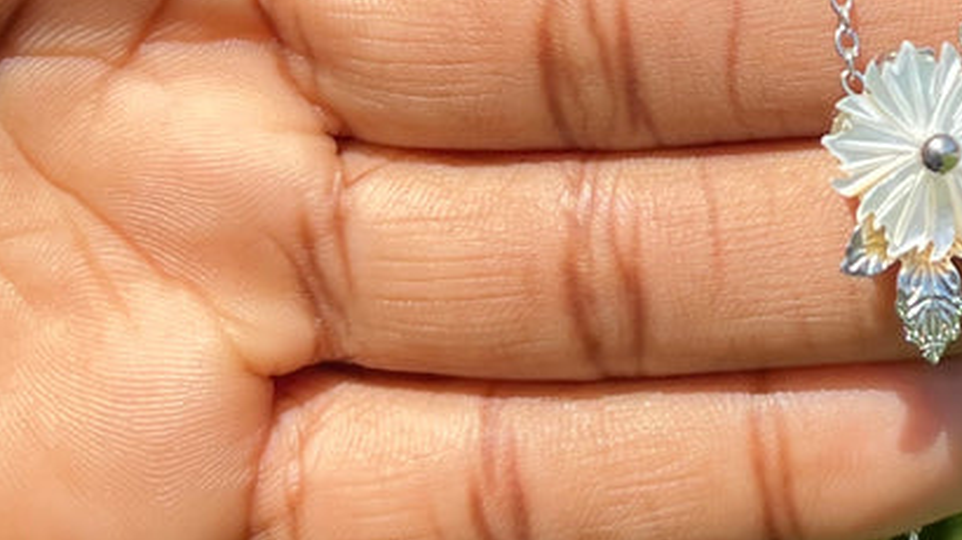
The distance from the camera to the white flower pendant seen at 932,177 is 9in.
